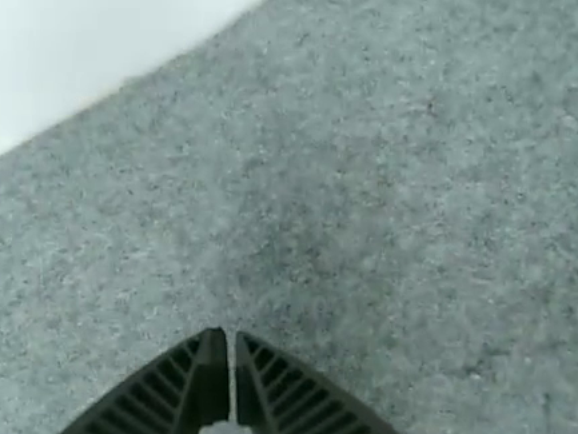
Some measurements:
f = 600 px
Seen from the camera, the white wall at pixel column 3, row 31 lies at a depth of 320 millimeters.
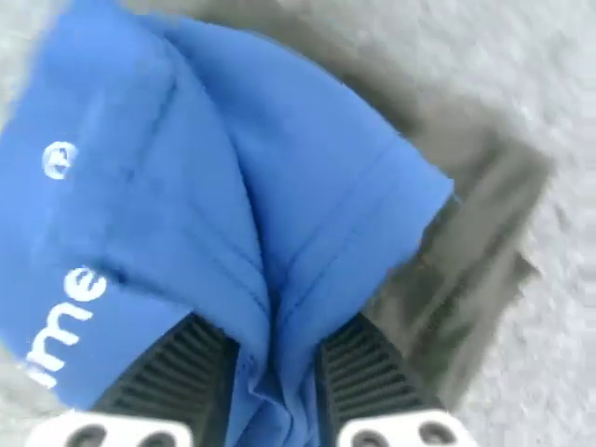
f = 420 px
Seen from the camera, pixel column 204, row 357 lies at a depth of 96 millimeters.
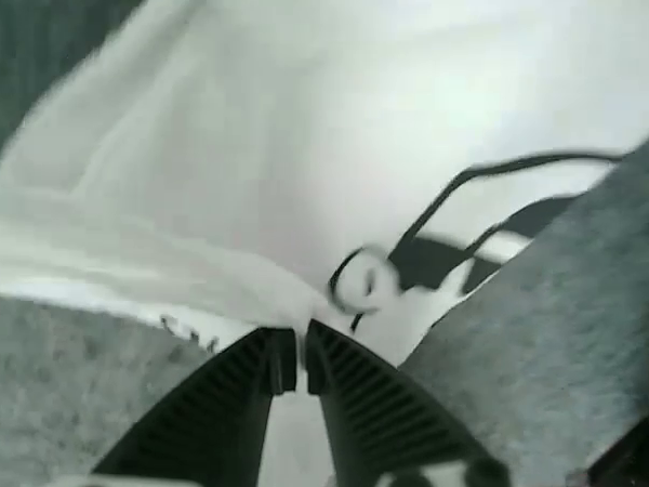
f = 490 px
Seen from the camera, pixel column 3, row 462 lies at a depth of 231 millimeters.
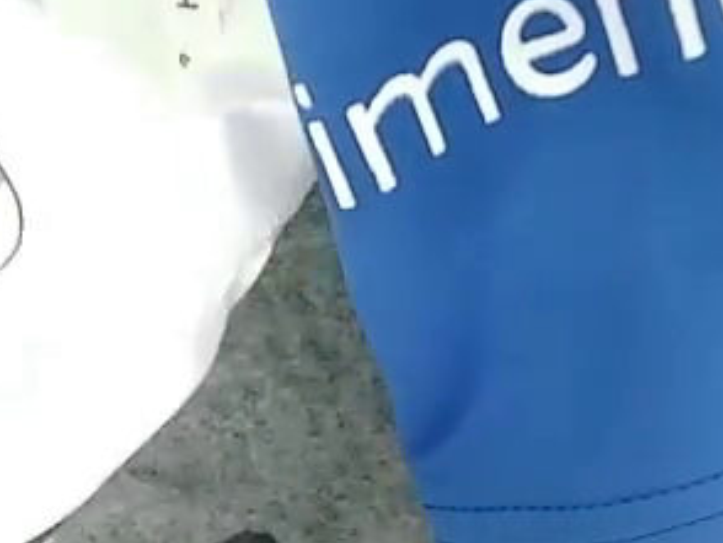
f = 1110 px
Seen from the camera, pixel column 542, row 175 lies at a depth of 156 millimeters.
